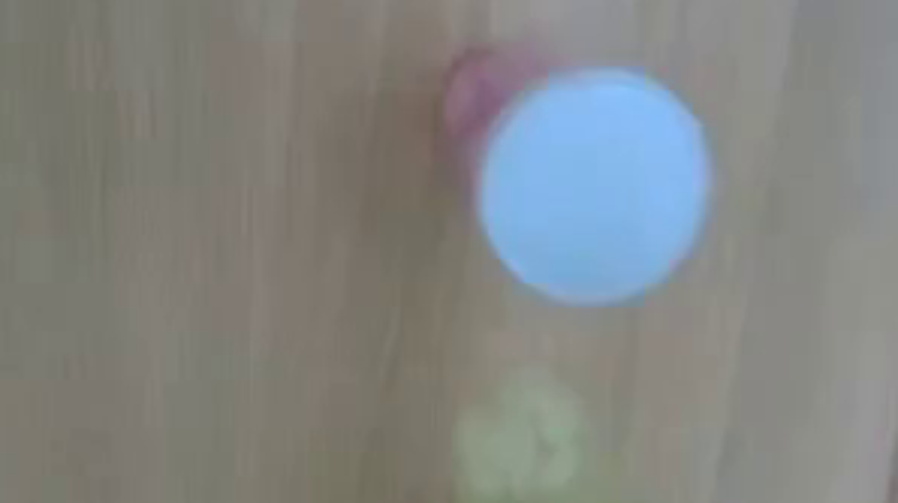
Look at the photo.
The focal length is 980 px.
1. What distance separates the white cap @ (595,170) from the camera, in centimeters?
around 10.8 centimeters
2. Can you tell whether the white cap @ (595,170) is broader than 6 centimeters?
no
